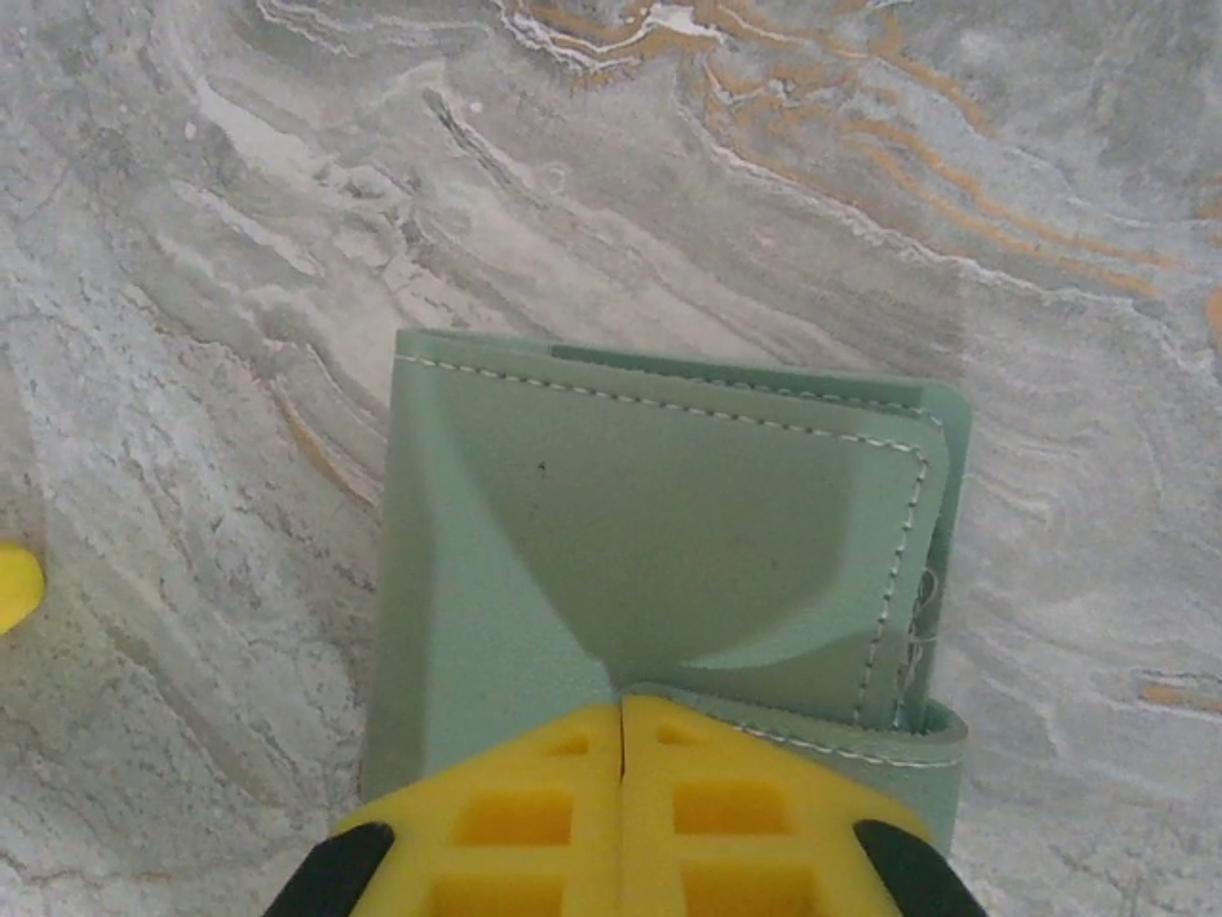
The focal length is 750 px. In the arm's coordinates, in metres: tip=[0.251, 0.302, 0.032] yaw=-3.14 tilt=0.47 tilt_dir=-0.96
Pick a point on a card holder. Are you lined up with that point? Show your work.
Card holder: pixel (652, 553)
Spot straight below the gripper: (658, 685)
Gap right in the picture: about 0.004 m
Gap up in the picture: about 0.024 m
Picture right, in the arm's axes = (cos(yaw), sin(yaw)) = (cos(-3.14), sin(-3.14)) = (-1.000, -0.002)
Picture up, in the arm's axes = (-sin(yaw), cos(yaw)) = (0.002, -1.000)
Move = gap right * picture right + gap up * picture up = 0.004 * (-1.000, -0.002) + 0.024 * (0.002, -1.000) = (-0.004, -0.024) m
Target = tip + move = (0.251, 0.302) + (-0.004, -0.024) = (0.247, 0.278) m
Distance to move = sqrt((-0.004)^2 + (-0.024)^2) = 0.024 m
Lined up (within 0.02 m)? 0.024 >= 0.02, so no
